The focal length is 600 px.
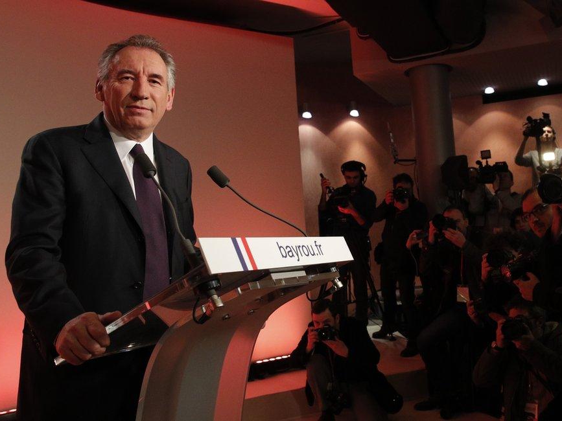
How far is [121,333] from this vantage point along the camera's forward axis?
3.51 ft

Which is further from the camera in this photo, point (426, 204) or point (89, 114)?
point (426, 204)

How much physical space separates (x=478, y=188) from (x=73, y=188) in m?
4.16

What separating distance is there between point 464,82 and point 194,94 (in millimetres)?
3458

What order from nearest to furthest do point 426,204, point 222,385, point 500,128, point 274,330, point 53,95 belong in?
point 222,385
point 53,95
point 274,330
point 426,204
point 500,128

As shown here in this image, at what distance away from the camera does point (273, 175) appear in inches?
177

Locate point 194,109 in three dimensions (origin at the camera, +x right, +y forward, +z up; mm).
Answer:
(-598, 4194, 704)

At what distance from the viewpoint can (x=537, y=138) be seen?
593cm

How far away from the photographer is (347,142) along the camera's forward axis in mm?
7491

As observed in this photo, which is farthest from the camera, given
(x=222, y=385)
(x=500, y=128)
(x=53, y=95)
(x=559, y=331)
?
(x=500, y=128)

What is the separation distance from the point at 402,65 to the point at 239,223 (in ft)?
7.86

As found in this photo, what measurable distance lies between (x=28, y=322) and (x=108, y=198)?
1.01ft

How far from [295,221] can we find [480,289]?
4.83ft

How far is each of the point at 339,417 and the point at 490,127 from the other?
4920mm

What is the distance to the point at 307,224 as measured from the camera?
706 centimetres

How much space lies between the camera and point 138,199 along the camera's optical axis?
4.54ft

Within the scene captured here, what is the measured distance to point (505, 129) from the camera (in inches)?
291

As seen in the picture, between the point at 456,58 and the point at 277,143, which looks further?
the point at 456,58

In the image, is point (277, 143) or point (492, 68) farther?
point (492, 68)

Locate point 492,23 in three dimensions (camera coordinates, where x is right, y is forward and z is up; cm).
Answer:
(188, 538, 166)

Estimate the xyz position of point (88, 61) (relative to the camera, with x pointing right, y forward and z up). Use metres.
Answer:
(-1.22, 3.82, 0.94)

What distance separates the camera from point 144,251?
1.34 m

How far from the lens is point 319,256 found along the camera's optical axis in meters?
1.12
